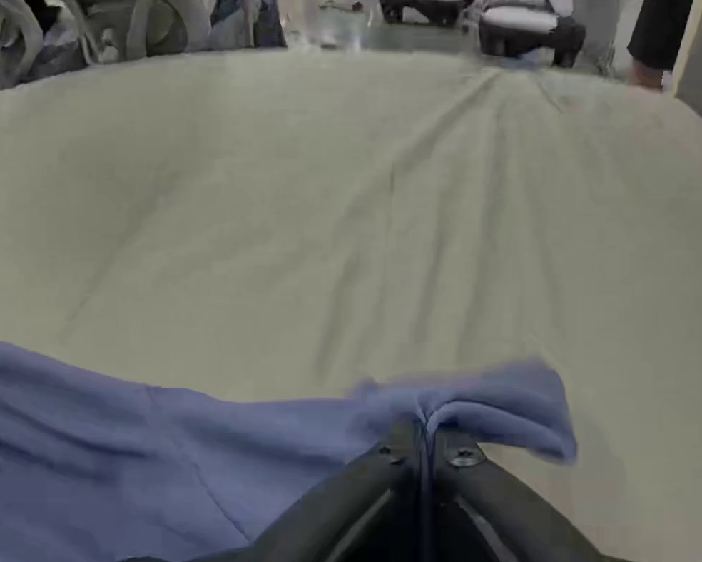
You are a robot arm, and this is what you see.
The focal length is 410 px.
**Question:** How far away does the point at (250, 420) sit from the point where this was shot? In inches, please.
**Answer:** 7.9 in

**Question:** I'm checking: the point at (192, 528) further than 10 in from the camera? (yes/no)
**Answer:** No

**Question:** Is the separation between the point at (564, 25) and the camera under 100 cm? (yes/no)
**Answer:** No

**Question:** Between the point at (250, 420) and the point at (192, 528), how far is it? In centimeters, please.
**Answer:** 6.9 cm

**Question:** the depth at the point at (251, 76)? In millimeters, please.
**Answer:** 664 mm

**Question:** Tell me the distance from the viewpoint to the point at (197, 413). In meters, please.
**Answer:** 0.207 m

